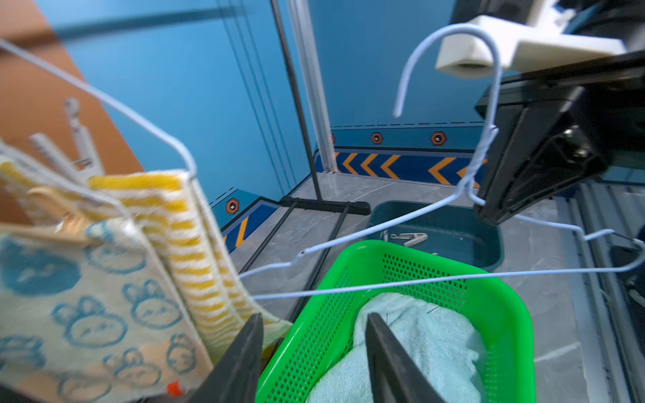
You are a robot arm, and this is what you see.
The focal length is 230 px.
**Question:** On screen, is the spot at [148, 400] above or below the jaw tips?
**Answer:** The spot at [148, 400] appears below the jaw tips in the image.

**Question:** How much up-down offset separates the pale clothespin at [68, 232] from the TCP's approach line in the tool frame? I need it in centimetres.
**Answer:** You need 0.4 centimeters up.

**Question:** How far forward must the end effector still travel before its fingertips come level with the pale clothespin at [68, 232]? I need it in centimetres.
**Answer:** Roughly 5.8 centimeters.

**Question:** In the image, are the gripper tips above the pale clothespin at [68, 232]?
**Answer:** No.

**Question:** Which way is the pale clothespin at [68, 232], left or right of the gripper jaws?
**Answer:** It's left for the pale clothespin at [68, 232].

